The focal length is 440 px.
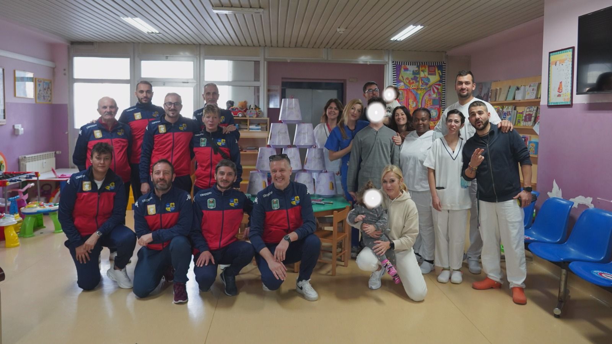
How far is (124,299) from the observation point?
3520 millimetres

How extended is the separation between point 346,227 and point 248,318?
152 cm

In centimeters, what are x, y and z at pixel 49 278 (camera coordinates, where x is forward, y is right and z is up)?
(402, -234, -98)

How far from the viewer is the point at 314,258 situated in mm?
3621

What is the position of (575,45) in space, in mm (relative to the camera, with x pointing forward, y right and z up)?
(4219, 2584, 1214)

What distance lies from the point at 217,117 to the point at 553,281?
11.3 ft

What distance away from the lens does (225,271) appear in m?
3.70

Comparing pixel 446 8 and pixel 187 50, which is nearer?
pixel 446 8

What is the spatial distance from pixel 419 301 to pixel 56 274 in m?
3.32

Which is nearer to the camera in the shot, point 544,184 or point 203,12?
point 544,184

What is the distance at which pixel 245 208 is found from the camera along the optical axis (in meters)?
3.84

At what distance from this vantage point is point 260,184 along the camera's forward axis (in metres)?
4.50

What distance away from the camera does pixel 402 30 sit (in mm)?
7273

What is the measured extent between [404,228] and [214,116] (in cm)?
194

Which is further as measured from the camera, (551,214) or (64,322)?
(551,214)

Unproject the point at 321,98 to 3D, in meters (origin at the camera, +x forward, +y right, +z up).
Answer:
(10.24, 0.37, 1.73)

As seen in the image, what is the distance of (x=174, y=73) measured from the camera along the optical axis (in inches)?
346

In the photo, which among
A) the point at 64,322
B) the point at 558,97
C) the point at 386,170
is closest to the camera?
the point at 64,322

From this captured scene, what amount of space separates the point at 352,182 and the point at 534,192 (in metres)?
1.95

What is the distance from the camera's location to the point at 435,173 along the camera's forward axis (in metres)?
3.87

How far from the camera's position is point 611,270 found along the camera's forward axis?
10.2 ft

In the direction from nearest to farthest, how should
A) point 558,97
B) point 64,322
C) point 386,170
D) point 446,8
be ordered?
point 64,322 → point 386,170 → point 558,97 → point 446,8

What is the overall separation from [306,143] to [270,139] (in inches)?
15.3
